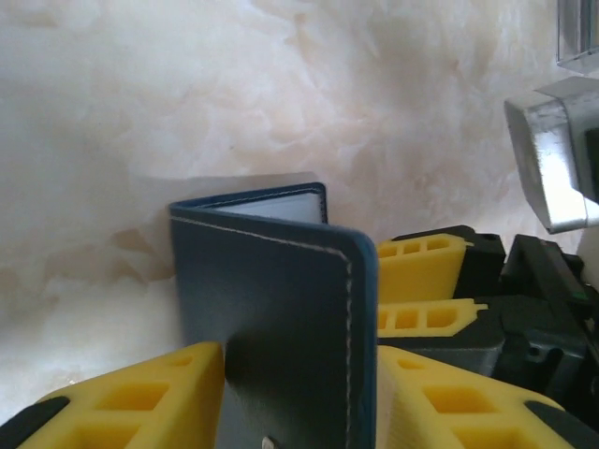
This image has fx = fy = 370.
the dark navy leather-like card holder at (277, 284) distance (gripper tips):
0.027 metres
